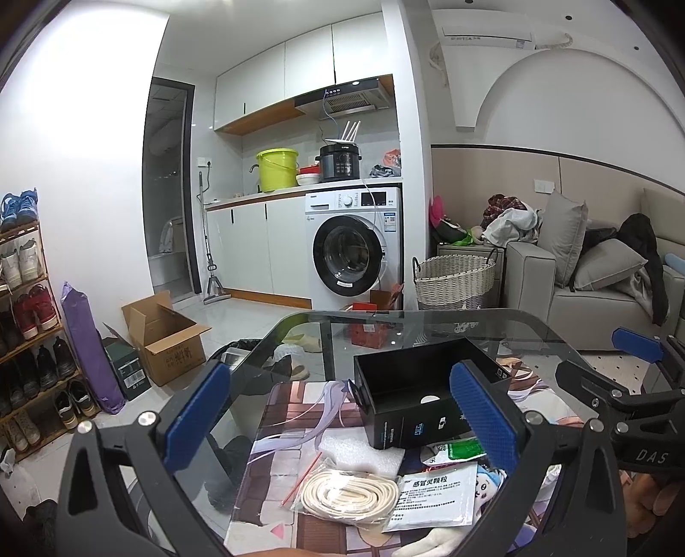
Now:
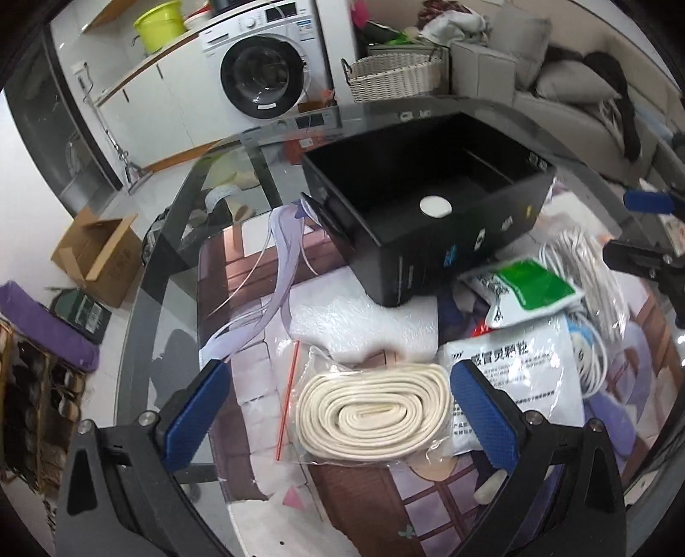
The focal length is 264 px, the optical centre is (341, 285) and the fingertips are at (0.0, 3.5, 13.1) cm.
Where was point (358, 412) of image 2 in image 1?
[340, 493]
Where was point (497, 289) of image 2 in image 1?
[440, 449]
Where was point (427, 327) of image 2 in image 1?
[393, 462]
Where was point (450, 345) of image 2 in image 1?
[405, 475]
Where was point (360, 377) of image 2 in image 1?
[348, 477]
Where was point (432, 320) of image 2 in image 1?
[397, 460]
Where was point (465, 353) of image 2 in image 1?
[412, 481]
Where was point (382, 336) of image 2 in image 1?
[367, 461]
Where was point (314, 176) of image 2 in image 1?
[358, 373]
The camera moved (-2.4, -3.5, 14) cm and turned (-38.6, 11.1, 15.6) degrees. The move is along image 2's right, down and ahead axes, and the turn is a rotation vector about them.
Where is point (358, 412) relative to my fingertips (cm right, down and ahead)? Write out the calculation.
In image 1: (340, 493)
Lens distortion: too large to triangulate
Estimated depth ≈ 13.4 cm
Right of the camera ≈ 0.9 cm
Down from the camera ≈ 7.1 cm
Offset = (right, down, depth) - fingertips = (0.9, 7.1, 13.4) - (0.0, 3.5, 13.1) = (0.9, 3.6, 0.3) cm
Would closing now pinch that exact spot? no
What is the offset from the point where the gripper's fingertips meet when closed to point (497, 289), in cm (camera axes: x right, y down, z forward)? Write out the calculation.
In image 1: (440, 449)
Lens distortion: too large to triangulate
Estimated depth ≈ 13.7 cm
Right of the camera ≈ 9.3 cm
Down from the camera ≈ 0.3 cm
Offset = (right, down, depth) - fingertips = (9.3, 0.3, 13.7) - (0.0, 3.5, 13.1) = (9.3, -3.2, 0.6) cm
Would closing now pinch that exact spot? no
